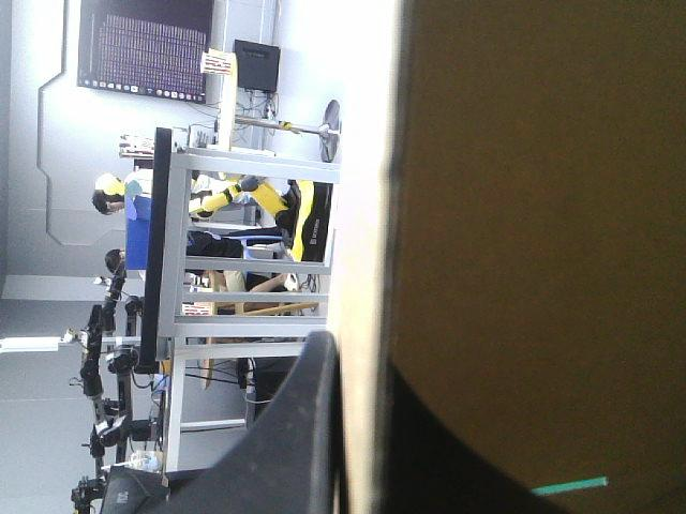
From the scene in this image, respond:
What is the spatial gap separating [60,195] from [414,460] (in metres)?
6.95

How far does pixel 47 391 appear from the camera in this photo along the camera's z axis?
3891 mm

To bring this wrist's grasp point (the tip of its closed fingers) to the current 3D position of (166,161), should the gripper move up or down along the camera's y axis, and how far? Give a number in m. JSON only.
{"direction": "up", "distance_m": 0.264}

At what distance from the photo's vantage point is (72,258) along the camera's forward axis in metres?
6.28

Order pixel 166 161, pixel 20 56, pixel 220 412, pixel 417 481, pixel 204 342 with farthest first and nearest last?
pixel 20 56 → pixel 220 412 → pixel 204 342 → pixel 166 161 → pixel 417 481

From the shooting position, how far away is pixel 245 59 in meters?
6.23

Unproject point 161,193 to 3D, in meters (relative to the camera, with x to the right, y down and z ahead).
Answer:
(-0.593, -0.125, 1.780)

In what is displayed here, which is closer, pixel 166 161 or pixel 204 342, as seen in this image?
pixel 166 161

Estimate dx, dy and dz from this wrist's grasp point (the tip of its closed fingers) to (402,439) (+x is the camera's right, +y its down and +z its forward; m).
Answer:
(0.007, -0.002, -0.046)

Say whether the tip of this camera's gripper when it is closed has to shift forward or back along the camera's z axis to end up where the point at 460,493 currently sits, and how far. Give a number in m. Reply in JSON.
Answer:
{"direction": "back", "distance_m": 0.059}

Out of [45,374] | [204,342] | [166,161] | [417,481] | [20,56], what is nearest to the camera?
[417,481]

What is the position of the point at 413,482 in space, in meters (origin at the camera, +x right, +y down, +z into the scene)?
(0.009, 0.030, 0.064)

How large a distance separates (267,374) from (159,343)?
650 mm

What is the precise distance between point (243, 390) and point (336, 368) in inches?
105.01

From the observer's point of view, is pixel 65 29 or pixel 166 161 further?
pixel 65 29

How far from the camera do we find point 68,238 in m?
6.25

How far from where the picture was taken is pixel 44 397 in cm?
381.1

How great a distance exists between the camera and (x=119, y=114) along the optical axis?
20.762 feet

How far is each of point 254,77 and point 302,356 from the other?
256.35 inches

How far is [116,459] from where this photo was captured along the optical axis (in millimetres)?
2817

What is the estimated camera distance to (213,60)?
144.94 inches

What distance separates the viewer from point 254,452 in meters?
0.07

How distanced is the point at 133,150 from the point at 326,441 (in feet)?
10.54

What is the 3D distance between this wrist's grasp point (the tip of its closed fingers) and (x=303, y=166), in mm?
1866

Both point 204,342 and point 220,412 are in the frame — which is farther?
point 220,412

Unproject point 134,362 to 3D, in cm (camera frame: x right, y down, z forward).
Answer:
(-81.9, 53.1, 214.3)

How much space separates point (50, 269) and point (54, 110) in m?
1.83
